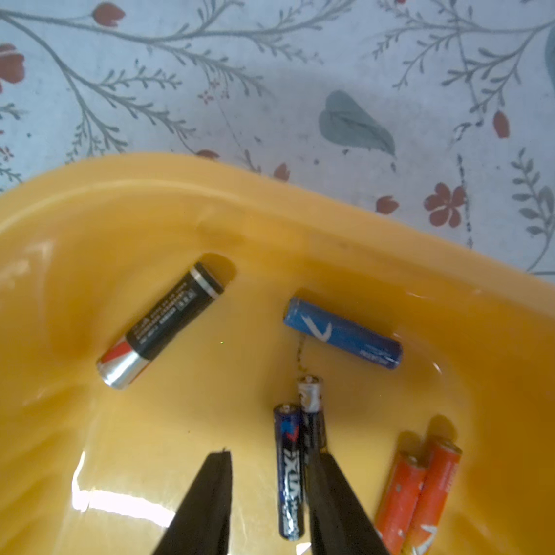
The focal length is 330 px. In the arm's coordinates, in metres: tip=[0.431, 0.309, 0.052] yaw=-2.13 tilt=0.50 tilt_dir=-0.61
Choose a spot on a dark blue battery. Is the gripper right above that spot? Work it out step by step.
Dark blue battery: at (289, 471)
Going straight down, the gripper lands at: (267, 431)
Error right in the picture ~ 0.008 m
Error up in the picture ~ -0.009 m
Picture right, in the arm's axes = (cos(yaw), sin(yaw)) = (cos(-2.13), sin(-2.13)) = (-0.531, -0.848)
Picture up, in the arm's axes = (-sin(yaw), cos(yaw)) = (0.848, -0.531)
Move = error right * picture right + error up * picture up = 0.008 * (-0.531, -0.848) + (-0.009) * (0.848, -0.531) = (-0.012, -0.002) m
New position = tip + move = (0.431, 0.309) + (-0.012, -0.002) = (0.419, 0.307) m
Length of the move = sqrt((-0.012)**2 + (-0.002)**2) = 0.012 m
Lined up (within 0.02 m)? 0.012 < 0.02, so yes
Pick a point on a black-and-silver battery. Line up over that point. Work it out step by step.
Black-and-silver battery: at (159, 324)
Going straight down, the gripper lands at: (267, 431)
Error right in the picture ~ -0.038 m
Error up in the picture ~ 0.039 m
Picture right, in the arm's axes = (cos(yaw), sin(yaw)) = (cos(-2.13), sin(-2.13)) = (-0.531, -0.848)
Picture up, in the arm's axes = (-sin(yaw), cos(yaw)) = (0.848, -0.531)
Move = error right * picture right + error up * picture up = -0.038 * (-0.531, -0.848) + 0.039 * (0.848, -0.531) = (0.053, 0.012) m
New position = tip + move = (0.431, 0.309) + (0.053, 0.012) = (0.484, 0.321) m
Length of the move = sqrt(0.053**2 + 0.012**2) = 0.054 m
Lined up before moving (within 0.02 m)? 0.054 >= 0.02, so no
